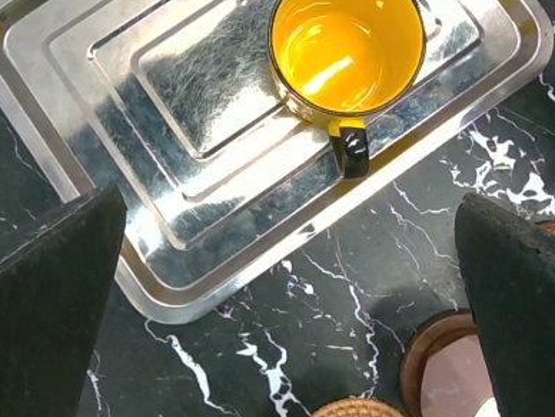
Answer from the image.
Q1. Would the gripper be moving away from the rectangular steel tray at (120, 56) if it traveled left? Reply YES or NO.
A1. NO

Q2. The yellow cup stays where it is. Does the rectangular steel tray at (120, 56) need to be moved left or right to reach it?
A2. Right

